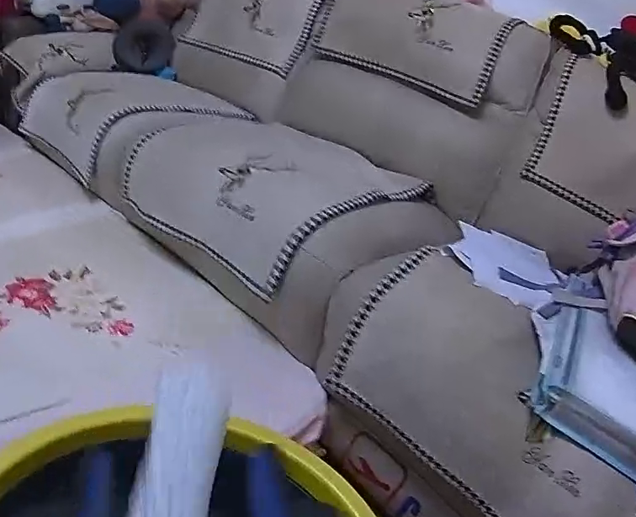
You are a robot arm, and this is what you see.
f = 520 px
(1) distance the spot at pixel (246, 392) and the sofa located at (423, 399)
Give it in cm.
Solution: 33.0 centimetres.
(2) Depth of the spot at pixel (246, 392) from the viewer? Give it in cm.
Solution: 92.2 centimetres.
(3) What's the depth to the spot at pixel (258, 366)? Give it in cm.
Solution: 99.1 centimetres.
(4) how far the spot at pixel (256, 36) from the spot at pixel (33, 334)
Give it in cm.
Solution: 127.2 centimetres.
